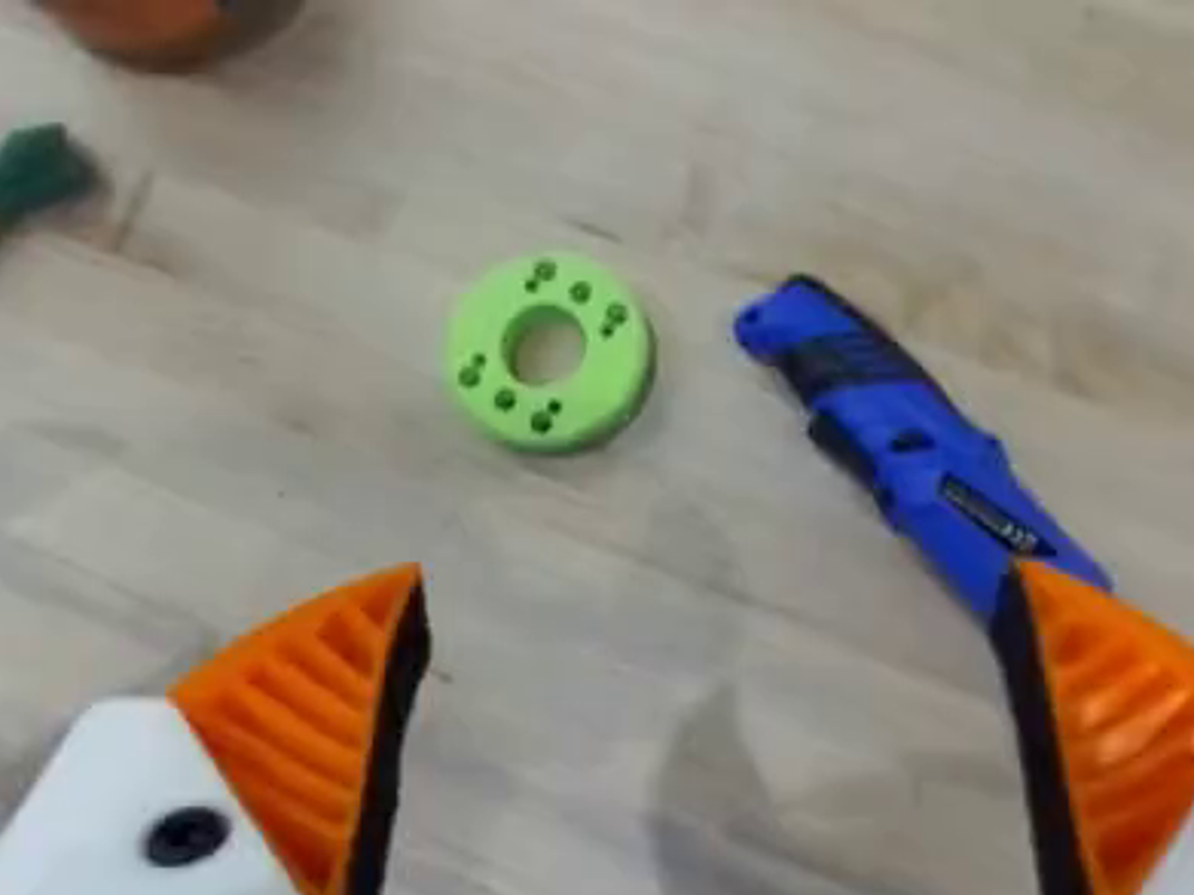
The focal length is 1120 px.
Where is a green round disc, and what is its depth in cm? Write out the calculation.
Location: (566, 413)
Opposite edges: (450, 352), (651, 352)
Apparent size = 651 - 450 = 201 px
Actual size ≈ 8.7 cm
Depth = focal length * actual size / apparent size = 1120 * 8.7 / 201 = 48.5 cm
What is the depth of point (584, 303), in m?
0.482
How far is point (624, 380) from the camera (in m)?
0.473
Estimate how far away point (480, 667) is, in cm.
47.5
